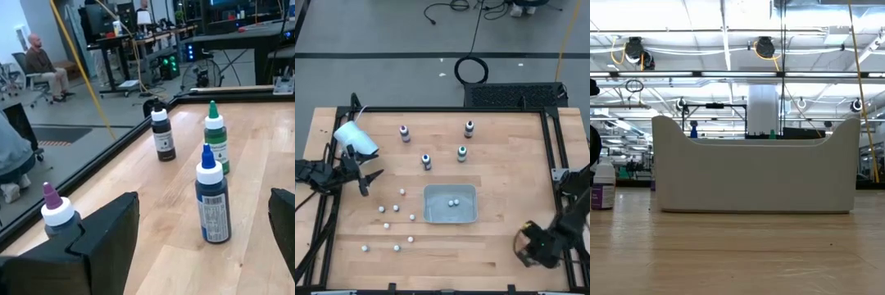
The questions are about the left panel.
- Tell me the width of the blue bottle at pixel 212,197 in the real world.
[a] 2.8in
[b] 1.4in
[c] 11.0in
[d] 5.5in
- [b] 1.4in
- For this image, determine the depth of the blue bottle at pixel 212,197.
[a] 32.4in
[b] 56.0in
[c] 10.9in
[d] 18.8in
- [c] 10.9in
